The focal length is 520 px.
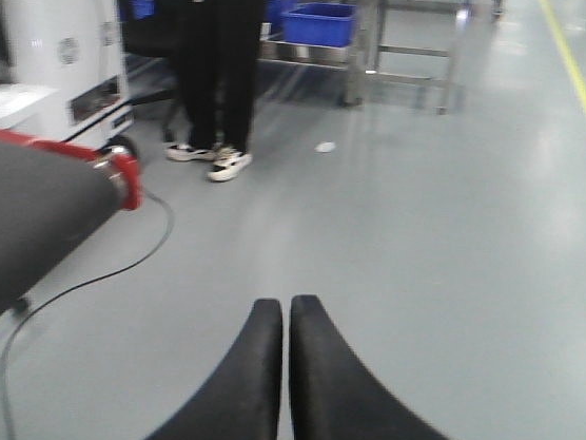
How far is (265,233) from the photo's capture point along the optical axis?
77.10 inches

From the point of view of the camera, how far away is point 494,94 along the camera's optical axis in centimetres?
319.6

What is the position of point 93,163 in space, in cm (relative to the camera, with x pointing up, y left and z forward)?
(7.7, 26.8, 69.5)

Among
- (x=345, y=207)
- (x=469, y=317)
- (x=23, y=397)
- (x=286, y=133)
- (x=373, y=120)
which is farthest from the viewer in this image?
(x=373, y=120)

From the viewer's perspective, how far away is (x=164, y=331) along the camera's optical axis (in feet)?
5.047

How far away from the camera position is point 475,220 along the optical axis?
2.063 m

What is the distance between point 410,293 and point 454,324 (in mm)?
168

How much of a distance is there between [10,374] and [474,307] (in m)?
1.344

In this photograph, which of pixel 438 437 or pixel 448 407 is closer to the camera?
pixel 438 437

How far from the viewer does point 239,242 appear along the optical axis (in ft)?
6.294

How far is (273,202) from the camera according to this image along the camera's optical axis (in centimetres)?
214.5

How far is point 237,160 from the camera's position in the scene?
2235 mm

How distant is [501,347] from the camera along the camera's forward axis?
5.003 feet

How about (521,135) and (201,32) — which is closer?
(201,32)

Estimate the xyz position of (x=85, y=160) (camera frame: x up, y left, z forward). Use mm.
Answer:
(79, 278, 694)

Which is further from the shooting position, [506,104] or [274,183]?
[506,104]

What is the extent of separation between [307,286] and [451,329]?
0.462 meters

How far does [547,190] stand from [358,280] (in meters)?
1.057

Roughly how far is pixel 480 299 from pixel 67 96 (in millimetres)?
1638

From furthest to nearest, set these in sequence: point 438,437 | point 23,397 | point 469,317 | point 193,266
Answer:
1. point 193,266
2. point 469,317
3. point 23,397
4. point 438,437

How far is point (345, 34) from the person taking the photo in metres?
2.699

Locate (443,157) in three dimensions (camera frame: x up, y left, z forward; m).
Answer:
(0.298, -0.717, 2.495)

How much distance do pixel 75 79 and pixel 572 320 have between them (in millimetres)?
1920
